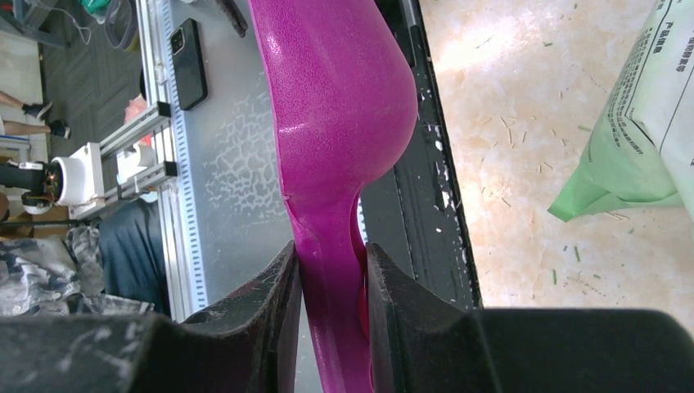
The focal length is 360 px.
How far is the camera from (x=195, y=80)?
62.9 cm

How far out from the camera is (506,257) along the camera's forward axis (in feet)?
1.180

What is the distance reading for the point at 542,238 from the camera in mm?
341

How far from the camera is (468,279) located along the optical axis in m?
0.380

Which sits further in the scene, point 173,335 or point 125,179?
point 125,179

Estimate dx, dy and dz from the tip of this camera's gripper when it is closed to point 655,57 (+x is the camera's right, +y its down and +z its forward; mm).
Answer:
(183, -102, 54)

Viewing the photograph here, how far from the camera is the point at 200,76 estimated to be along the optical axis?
623 mm

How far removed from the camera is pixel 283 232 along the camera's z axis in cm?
52.3

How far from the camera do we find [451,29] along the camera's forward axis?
0.390m

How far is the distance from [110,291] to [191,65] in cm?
59.7

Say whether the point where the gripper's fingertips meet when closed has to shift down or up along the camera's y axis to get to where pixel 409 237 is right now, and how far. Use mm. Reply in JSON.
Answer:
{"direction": "down", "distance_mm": 25}

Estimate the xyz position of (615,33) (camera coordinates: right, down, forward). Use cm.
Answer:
(23.7, -14.5, 30.8)

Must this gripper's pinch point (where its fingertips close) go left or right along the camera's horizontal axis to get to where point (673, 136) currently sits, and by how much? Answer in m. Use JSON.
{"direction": "right", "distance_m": 0.186}

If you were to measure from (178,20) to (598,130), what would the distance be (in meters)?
0.726

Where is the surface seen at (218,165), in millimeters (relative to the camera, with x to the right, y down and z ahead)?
(-223, -57, 610)

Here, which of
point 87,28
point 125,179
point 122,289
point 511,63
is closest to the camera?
point 511,63

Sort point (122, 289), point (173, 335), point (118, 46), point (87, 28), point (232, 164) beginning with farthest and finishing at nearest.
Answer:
point (87, 28) > point (118, 46) > point (122, 289) > point (232, 164) > point (173, 335)

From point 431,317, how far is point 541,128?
33.2cm

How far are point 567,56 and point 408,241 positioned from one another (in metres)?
0.244

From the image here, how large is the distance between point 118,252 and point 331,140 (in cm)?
96.3

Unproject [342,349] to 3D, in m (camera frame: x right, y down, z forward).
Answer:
(-0.002, 0.053, 0.124)

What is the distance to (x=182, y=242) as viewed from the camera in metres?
0.674

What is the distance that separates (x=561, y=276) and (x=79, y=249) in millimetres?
1033

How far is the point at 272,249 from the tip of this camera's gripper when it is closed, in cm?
40.6

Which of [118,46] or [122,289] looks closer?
[122,289]

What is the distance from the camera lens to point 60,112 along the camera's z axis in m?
3.308
